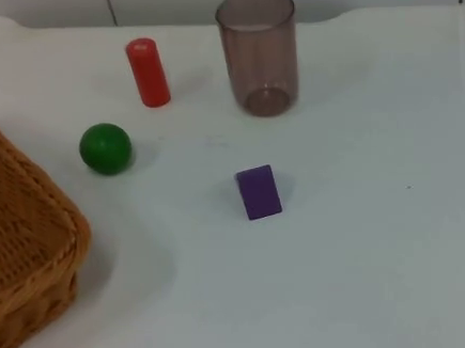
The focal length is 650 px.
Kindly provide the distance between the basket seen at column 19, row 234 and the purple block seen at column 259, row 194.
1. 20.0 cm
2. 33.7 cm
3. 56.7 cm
1.
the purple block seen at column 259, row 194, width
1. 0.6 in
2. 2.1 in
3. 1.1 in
3.
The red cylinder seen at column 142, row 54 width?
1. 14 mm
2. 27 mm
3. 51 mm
2.
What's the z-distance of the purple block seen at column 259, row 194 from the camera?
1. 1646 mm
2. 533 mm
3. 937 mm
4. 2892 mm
2.
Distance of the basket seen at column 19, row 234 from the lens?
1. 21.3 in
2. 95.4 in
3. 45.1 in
1.
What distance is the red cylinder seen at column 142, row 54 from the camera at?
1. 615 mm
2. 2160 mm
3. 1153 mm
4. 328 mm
1.
